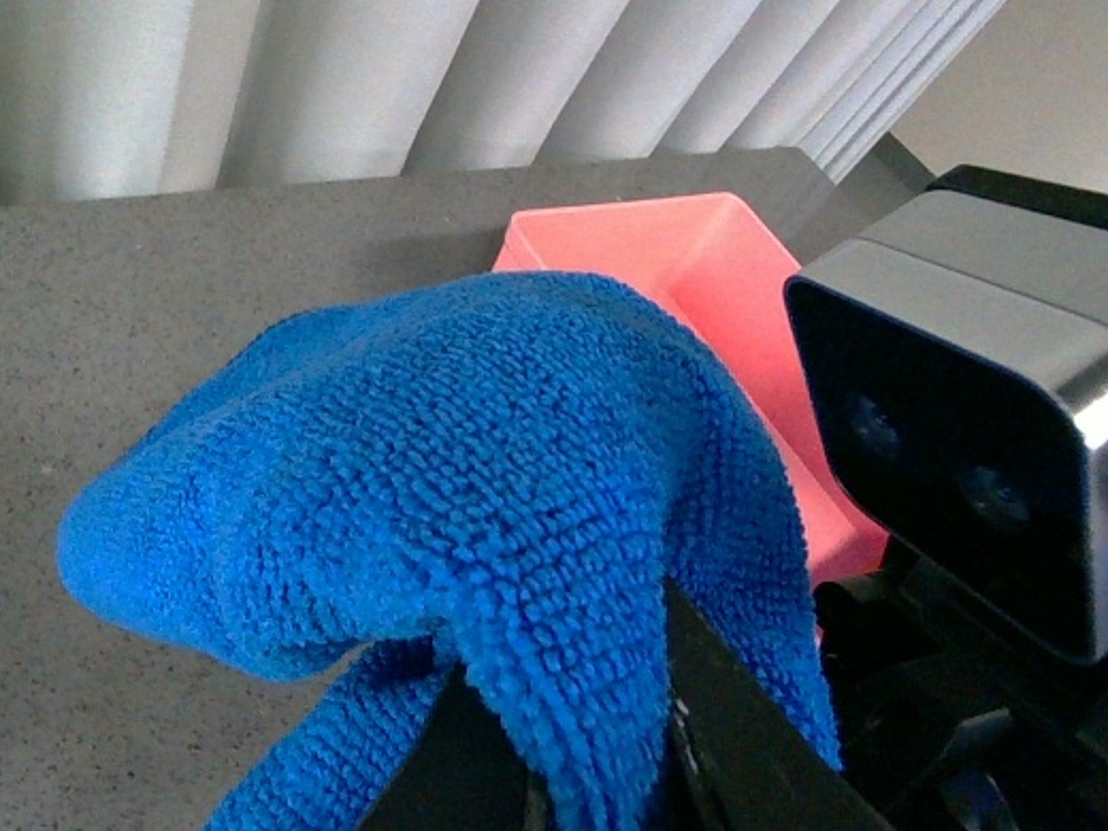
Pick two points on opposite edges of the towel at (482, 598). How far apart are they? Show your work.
Actual span: about 7.4 cm
Endpoints: (213, 658), (802, 529)
Span in the image = sqrt((802 - 213)^2 + (658 - 529)^2) = 603 px
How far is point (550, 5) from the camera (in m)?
0.637
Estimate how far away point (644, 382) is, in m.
0.098
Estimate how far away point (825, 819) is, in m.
0.059
